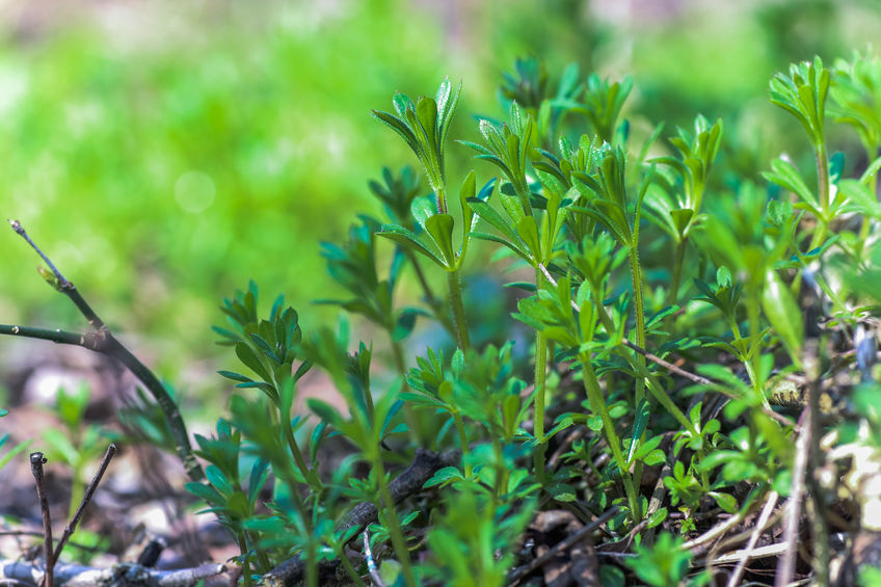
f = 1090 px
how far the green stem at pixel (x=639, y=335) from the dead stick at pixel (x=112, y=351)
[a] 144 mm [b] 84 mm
a
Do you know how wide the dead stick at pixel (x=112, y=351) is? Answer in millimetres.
5 mm
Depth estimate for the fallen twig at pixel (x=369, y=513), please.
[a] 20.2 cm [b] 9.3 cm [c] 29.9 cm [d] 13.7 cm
c
